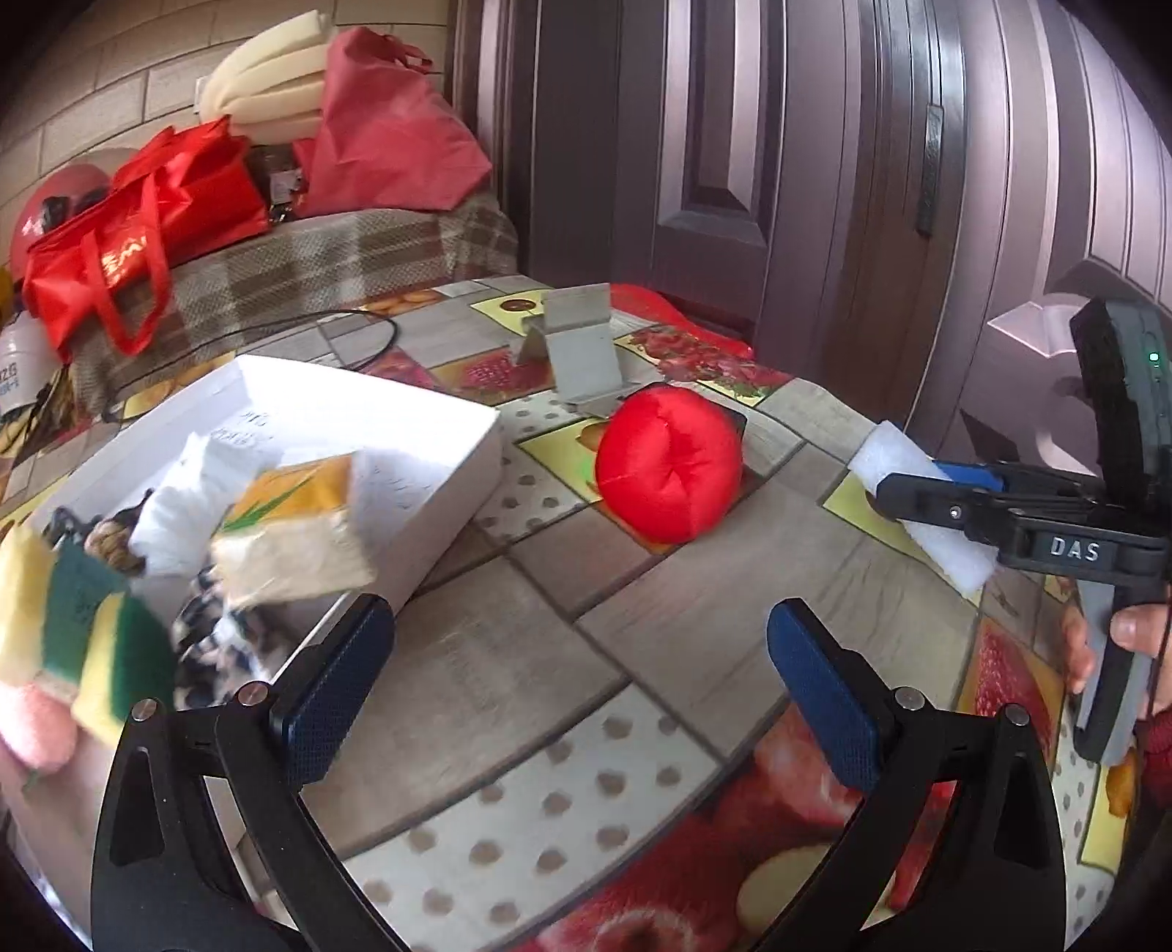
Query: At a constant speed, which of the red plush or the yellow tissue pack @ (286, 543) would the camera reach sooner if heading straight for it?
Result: the yellow tissue pack
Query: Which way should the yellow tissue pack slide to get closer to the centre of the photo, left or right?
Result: right
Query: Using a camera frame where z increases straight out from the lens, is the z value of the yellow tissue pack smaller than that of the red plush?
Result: yes
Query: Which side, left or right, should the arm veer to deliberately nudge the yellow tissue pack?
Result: left
